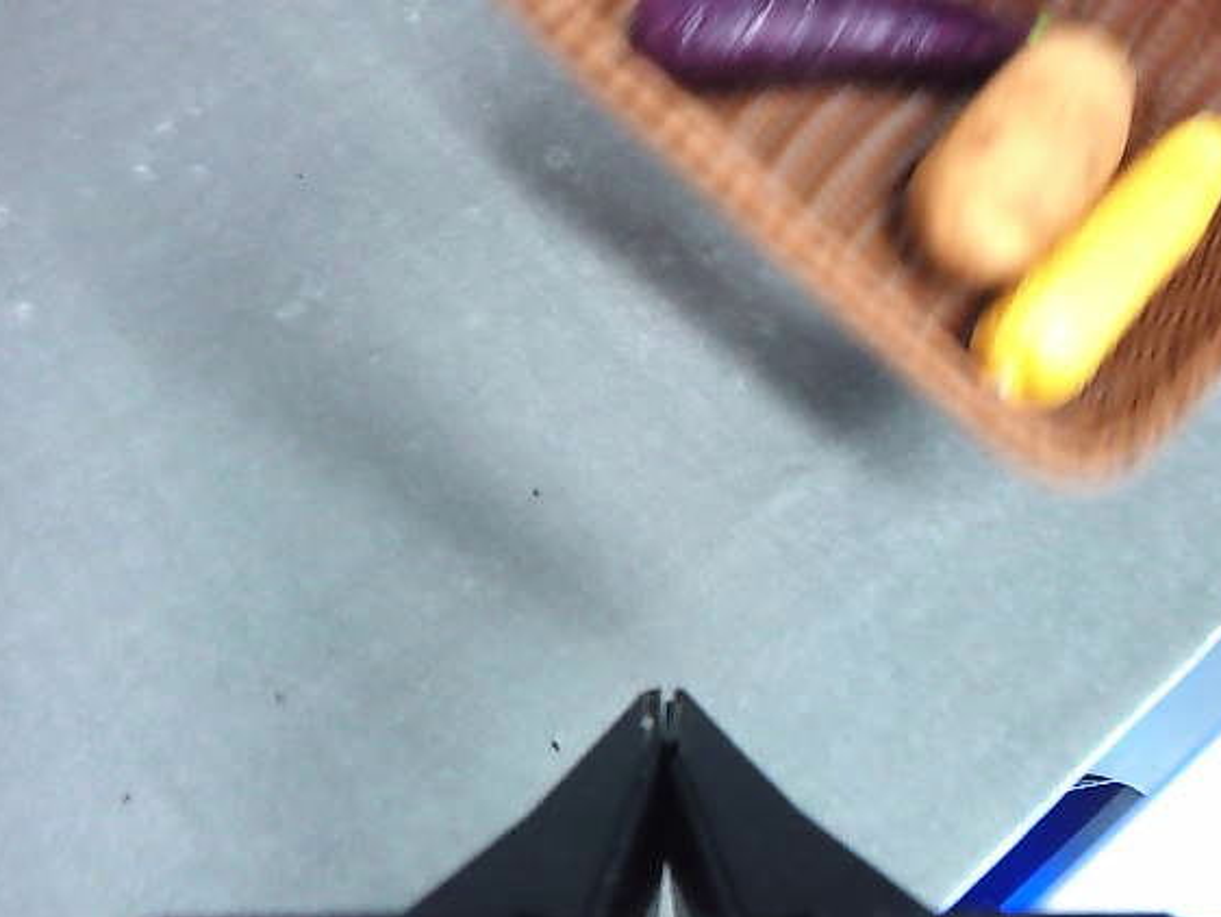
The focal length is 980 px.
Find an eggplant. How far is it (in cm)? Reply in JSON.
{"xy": [822, 38], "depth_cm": 40.1}
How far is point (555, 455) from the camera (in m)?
0.487
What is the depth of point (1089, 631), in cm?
44.6
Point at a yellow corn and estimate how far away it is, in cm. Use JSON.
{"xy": [1111, 259], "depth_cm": 35.6}
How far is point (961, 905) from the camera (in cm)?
40.8
